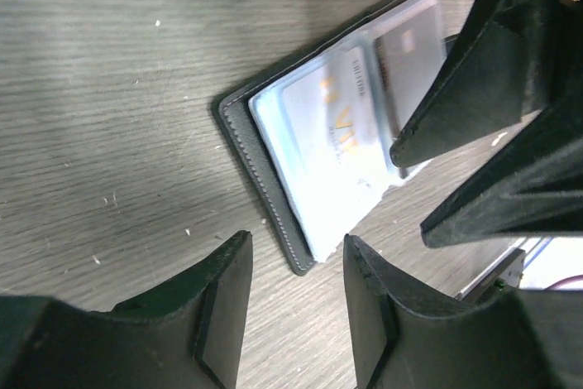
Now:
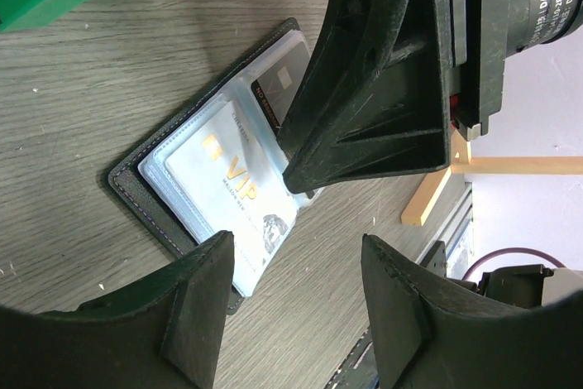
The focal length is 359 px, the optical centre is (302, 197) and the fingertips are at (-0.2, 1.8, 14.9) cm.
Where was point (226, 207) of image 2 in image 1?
[326, 157]
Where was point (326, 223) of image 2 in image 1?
[408, 208]
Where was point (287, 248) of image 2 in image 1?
[365, 227]
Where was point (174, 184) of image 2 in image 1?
[280, 123]
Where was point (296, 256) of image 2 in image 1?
[372, 237]
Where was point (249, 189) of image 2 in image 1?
[351, 145]
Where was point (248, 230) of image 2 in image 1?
[340, 188]
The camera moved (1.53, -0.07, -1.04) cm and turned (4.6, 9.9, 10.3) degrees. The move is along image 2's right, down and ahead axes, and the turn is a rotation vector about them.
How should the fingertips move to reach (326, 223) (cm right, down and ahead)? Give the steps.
In image 1: (408, 208)
Lens distortion: small
Corrected for the turn = (408, 208) rotated by (-4.6, -9.9, -10.3) degrees = (347, 223)
Disparity in x = 347 - 326 = 21 px
Pixels from centre = 347 - 302 = 45 px
Depth = (focal length * move right - pixels from centre * move ahead) / disparity = (359 * 1.53 - 45 * (-1.04)) / 21 = (549.27 - (-46.8)) / 21 = 596.07 / 21 = 28.4 cm
Right of the camera = (x - centre x) * depth / focal length = (326 - 302) * 28.4 / 359 = 1.9 cm
Down from the camera = (y - centre y) * depth / focal length = (223 - 197) * 28.4 / 359 = 2.1 cm
From the fingertips = (right, down, depth) - fingertips = (1.9, 2.1, 28.4) - (-0.2, 1.8, 14.9) = (2.1, 0.3, 13.5) cm
Is that point where the fingertips would close? no
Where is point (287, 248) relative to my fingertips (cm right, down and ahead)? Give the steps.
In image 1: (365, 227)
Lens distortion: small
Corrected for the turn = (365, 227) rotated by (-4.6, -9.9, -10.3) degrees = (310, 249)
Disparity in x = 310 - 287 = 23 px
Pixels from centre = 310 - 302 = 8 px
Depth = (focal length * move right - pixels from centre * move ahead) / disparity = (359 * 1.53 - 8 * (-1.04)) / 23 = (549.27 - (-8.32)) / 23 = 557.59 / 23 = 24.2 cm
Right of the camera = (x - centre x) * depth / focal length = (287 - 302) * 24.2 / 359 = -1.0 cm
Down from the camera = (y - centre y) * depth / focal length = (248 - 197) * 24.2 / 359 = 3.4 cm
From the fingertips = (right, down, depth) - fingertips = (-1.0, 3.4, 24.2) - (-0.2, 1.8, 14.9) = (-0.8, 1.6, 9.3) cm
Is that point where the fingertips would close? no
